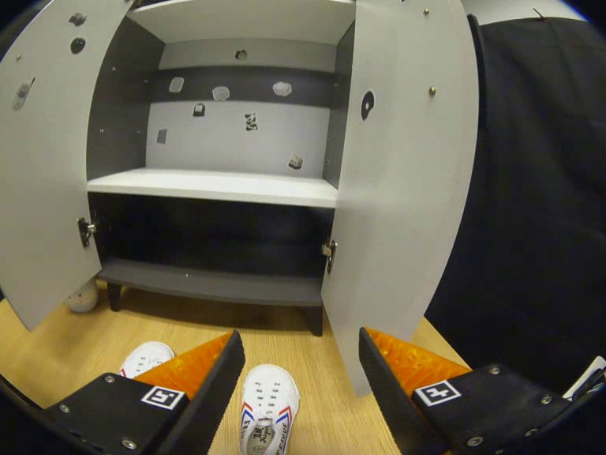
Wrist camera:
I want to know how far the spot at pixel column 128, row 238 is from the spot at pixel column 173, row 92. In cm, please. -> 47.9cm
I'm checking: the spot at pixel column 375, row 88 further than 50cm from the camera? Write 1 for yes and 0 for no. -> 0
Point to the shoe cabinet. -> column 212, row 186
